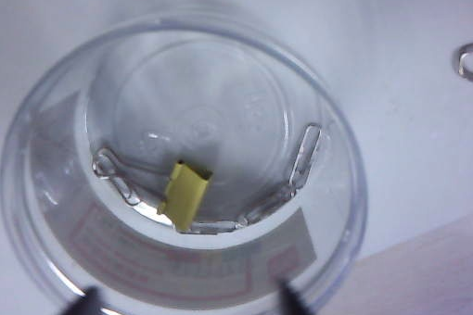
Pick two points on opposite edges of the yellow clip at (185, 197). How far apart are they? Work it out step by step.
True size ≈ 1.6 cm
Edges: (165, 190), (200, 203)
Size in the image = sqrt((200 - 165)^2 + (203 - 190)^2) = 37 px
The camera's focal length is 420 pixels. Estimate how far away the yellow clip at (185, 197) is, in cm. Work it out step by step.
Distance from the camera = focal length * true size / size in the image = 420 * 1.6 / 37 = 18.2 cm
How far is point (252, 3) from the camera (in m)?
0.158
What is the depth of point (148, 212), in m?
0.181
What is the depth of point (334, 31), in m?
0.160
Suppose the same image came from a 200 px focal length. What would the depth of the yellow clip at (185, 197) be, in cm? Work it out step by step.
Distance from the camera = focal length * true size / size in the image = 200 * 1.6 / 37 = 8.6 cm
